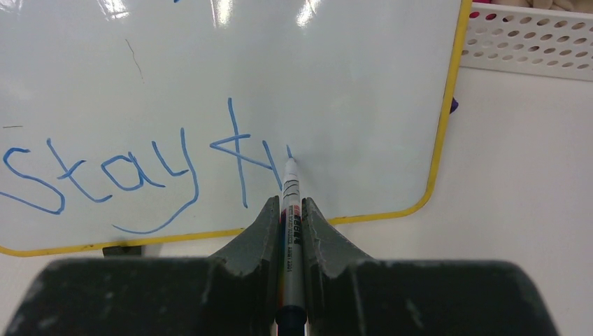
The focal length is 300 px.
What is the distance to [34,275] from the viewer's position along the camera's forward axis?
0.841ft

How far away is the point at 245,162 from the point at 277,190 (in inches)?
1.31

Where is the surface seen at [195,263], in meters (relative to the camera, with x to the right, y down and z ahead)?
(-0.011, 0.011, 0.034)

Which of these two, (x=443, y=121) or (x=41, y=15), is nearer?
(x=41, y=15)

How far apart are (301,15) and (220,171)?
11.3 centimetres

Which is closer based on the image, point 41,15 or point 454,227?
point 41,15

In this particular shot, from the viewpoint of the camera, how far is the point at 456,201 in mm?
278

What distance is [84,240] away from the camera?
0.772 ft

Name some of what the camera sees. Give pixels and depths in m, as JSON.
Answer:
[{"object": "marker", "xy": [290, 196], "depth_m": 0.144}, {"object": "whiteboard", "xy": [280, 70], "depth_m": 0.180}]

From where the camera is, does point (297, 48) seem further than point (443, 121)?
No

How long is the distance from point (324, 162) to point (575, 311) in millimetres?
239

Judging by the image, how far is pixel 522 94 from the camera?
32.0cm

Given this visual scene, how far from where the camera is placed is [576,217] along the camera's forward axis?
27.1 centimetres

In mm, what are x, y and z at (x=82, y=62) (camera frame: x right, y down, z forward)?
(-119, -60, 169)

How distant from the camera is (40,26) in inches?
6.23

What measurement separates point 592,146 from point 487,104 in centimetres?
10.4

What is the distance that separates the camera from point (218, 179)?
0.217 metres

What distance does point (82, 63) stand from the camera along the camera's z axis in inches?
6.65
